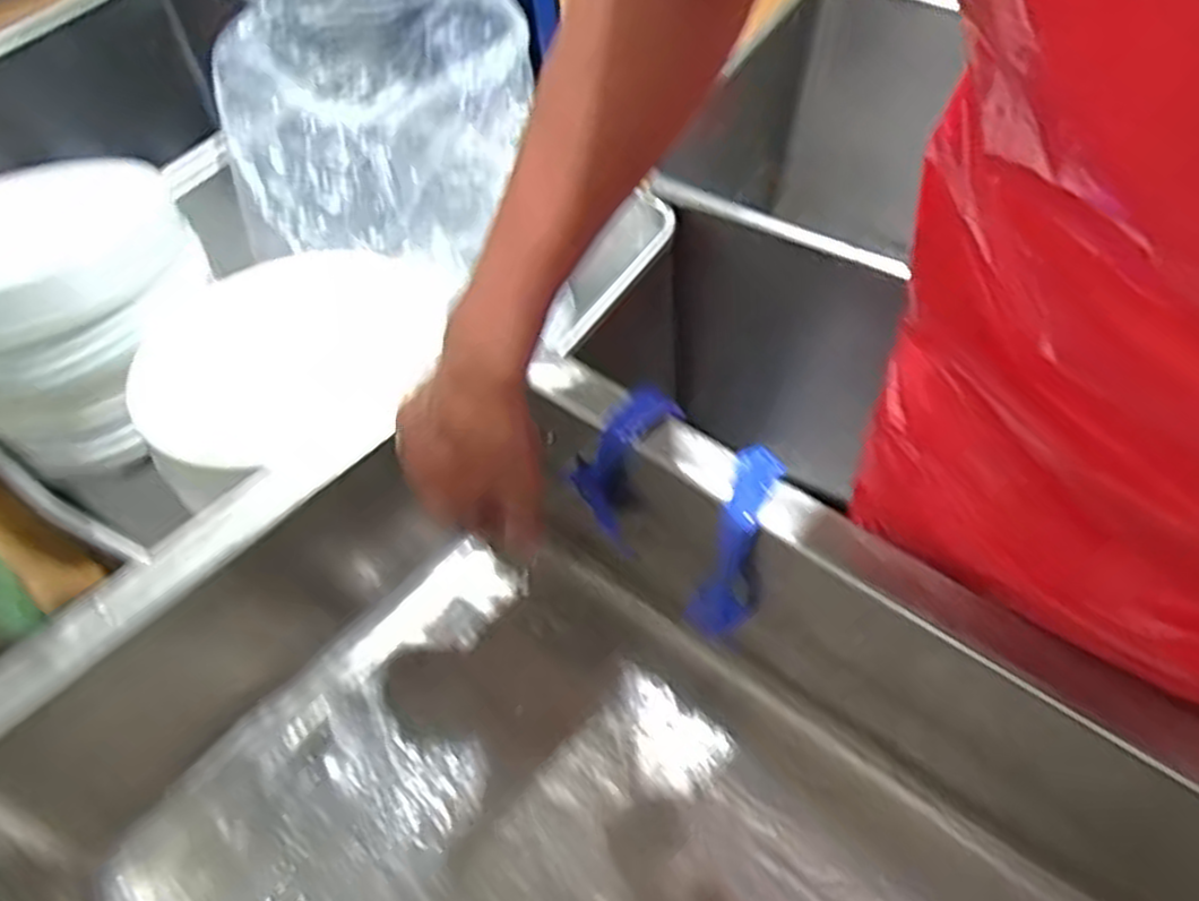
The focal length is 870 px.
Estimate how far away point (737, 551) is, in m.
0.572
